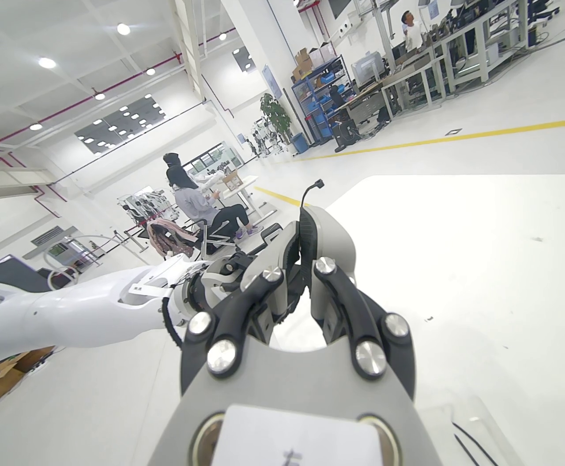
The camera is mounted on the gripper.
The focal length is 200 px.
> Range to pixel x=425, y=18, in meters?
3.3 meters.
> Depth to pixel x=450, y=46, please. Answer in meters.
3.1 meters.
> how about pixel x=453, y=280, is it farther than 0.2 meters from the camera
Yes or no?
Yes.
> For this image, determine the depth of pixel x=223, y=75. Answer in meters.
5.7 meters.
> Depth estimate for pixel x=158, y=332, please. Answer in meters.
1.9 meters.
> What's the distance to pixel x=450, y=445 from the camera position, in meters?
0.2 meters.
